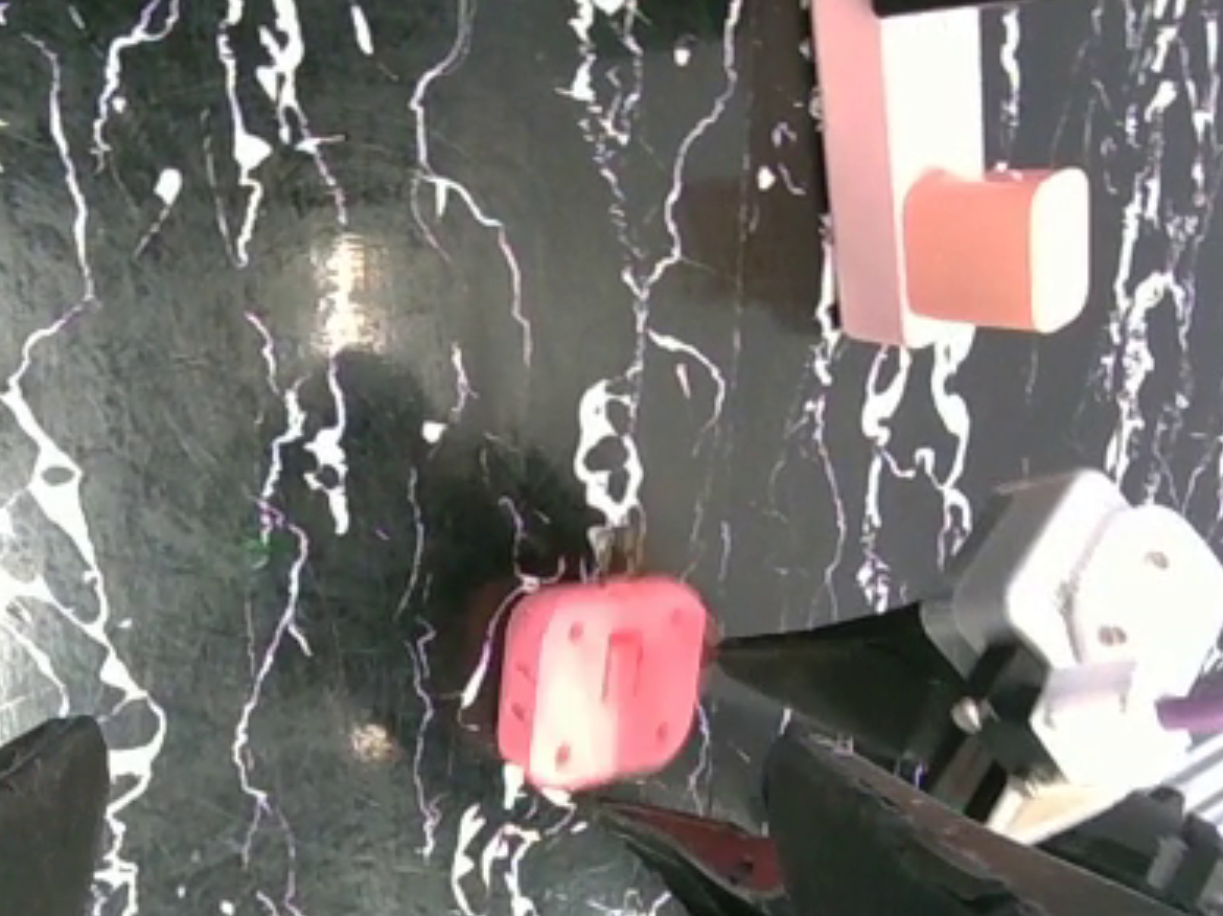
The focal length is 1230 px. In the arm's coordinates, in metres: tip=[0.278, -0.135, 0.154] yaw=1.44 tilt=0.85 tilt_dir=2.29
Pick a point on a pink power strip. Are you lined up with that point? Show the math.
Pink power strip: pixel (857, 145)
Going straight down, the gripper lands at: (39, 535)
Error right in the picture ≈ 0.243 m
Error up in the picture ≈ 0.092 m
Picture right, in the arm's axes = (cos(yaw), sin(yaw)) = (cos(1.44), sin(1.44)) = (0.130, 0.991)
Picture up, in the arm's axes = (-sin(yaw), cos(yaw)) = (-0.991, 0.130)
Move = error right × picture right + error up × picture up = 0.243 × (0.130, 0.991) + 0.092 × (-0.991, 0.130) = (-0.060, 0.253) m
New position = tip + move = (0.278, -0.135) + (-0.060, 0.253) = (0.218, 0.118) m
Length of the move = √((-0.060)² + 0.253²) = 0.260 m
Lined up (within 0.02 m)? 0.260 ≥ 0.02, so no
